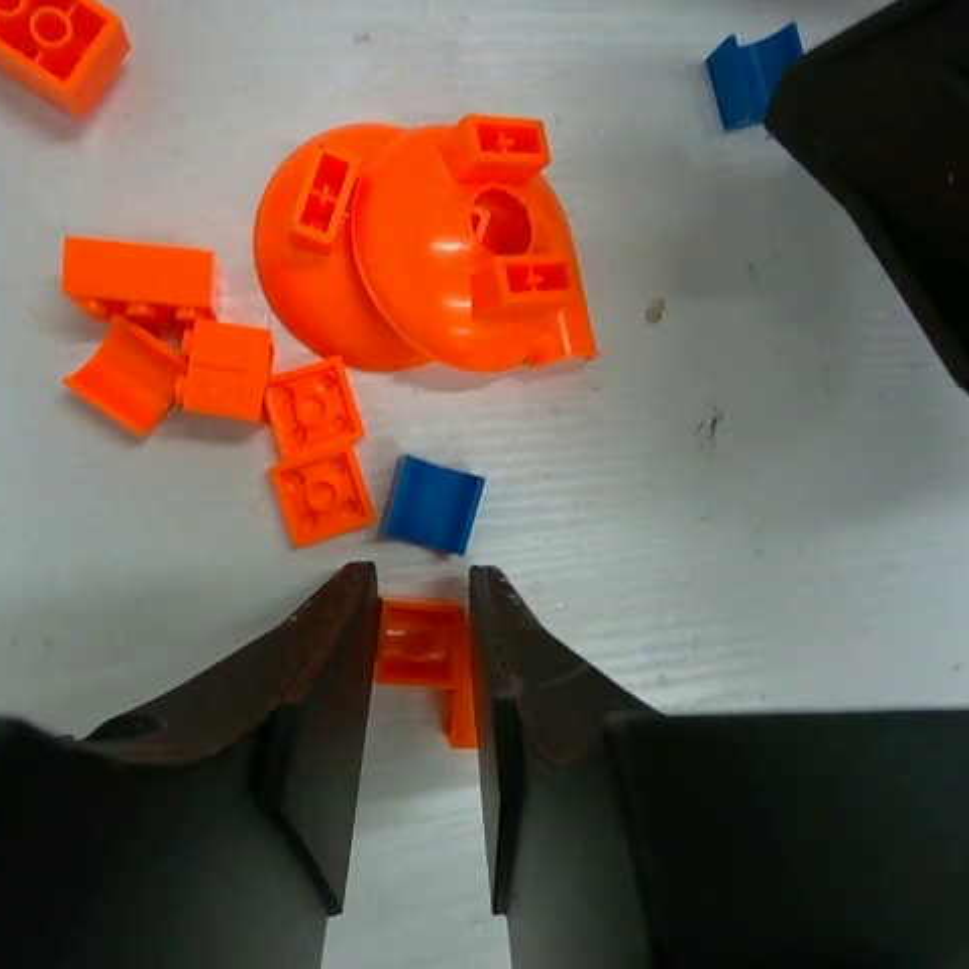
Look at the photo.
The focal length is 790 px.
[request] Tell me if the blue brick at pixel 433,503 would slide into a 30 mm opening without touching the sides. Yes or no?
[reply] yes
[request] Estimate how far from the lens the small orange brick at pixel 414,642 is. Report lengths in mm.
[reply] That's 151 mm.
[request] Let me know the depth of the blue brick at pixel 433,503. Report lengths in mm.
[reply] Approximately 151 mm.
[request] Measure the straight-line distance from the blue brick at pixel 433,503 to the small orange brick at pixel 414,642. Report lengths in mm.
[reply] Around 27 mm.
